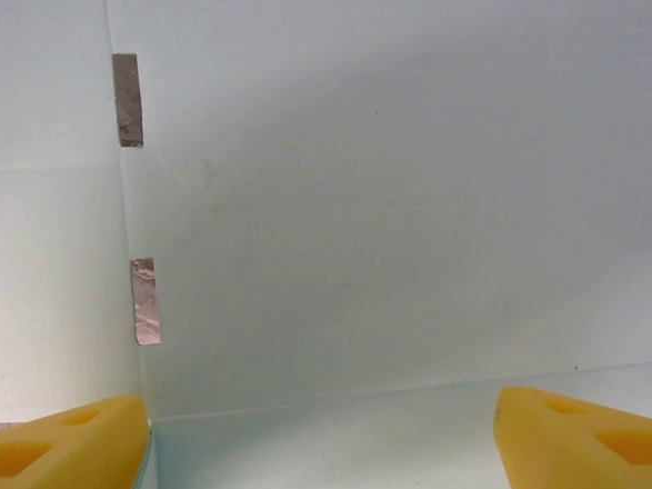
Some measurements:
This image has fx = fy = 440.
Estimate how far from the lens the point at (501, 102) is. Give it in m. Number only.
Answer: 0.121
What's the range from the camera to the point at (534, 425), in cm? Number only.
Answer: 8.0
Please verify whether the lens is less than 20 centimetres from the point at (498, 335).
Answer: Yep.
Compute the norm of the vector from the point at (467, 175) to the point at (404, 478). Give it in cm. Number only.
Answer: 8.8
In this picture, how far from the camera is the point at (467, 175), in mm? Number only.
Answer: 121
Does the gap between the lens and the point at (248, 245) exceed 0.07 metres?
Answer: Yep.
